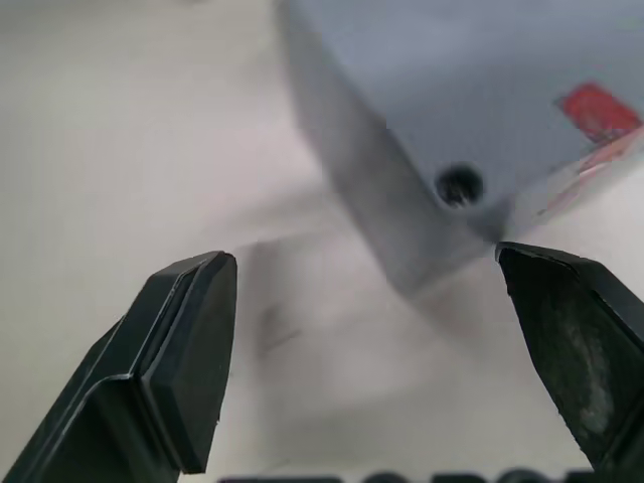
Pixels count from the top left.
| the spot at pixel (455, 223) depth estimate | 3 inches |
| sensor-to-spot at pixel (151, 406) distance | 2 inches |
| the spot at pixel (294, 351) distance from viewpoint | 4 inches |
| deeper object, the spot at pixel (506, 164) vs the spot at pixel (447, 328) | The spot at pixel (447, 328) |
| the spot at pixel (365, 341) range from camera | 4 inches |
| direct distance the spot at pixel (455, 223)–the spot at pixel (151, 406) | 2 inches |
